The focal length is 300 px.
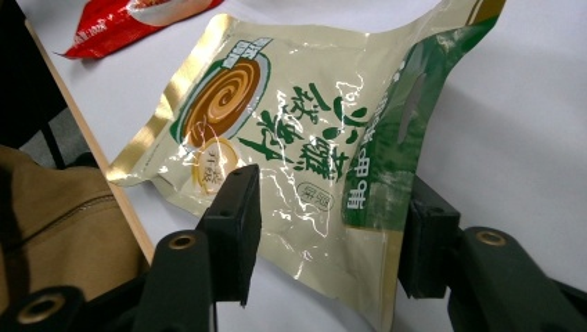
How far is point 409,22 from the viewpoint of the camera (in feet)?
0.529

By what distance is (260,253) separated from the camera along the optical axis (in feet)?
0.429

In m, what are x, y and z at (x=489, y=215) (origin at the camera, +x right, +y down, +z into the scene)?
(0.073, 0.018, 0.111)

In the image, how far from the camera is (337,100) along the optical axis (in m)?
0.148

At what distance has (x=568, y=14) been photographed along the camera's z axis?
0.135 metres

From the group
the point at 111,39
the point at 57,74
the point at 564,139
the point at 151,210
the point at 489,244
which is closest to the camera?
the point at 489,244

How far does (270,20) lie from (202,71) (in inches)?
2.37

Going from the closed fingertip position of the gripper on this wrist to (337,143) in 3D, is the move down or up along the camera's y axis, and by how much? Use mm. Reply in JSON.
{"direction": "up", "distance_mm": 19}

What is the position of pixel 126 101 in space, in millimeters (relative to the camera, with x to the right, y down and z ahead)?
(-119, -47, 214)

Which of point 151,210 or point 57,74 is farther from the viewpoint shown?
point 57,74

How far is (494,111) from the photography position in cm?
12.7

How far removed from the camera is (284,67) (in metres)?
0.161

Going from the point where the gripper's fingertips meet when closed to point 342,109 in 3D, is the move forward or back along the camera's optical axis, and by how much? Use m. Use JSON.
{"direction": "forward", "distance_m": 0.034}

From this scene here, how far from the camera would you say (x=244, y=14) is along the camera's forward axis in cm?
21.3

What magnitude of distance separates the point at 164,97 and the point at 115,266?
10.2 cm

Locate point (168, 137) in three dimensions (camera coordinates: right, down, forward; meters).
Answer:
(-0.067, -0.016, 0.162)

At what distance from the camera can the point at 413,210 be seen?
0.239 ft

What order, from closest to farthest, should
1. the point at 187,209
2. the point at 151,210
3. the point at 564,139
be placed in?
the point at 564,139 < the point at 187,209 < the point at 151,210

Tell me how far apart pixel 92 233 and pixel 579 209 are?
0.239 metres

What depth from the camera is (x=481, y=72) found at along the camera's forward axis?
0.136 m

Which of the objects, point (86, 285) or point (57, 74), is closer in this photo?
point (86, 285)

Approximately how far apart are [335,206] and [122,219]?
0.488 ft

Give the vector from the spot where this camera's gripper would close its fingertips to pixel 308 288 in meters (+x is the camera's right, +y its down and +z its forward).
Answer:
(-0.003, 0.041, 0.009)

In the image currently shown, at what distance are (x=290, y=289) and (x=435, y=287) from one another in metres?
0.065

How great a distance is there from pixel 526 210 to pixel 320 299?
0.272ft

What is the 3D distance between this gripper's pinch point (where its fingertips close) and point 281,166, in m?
0.028

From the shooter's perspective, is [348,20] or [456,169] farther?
[348,20]
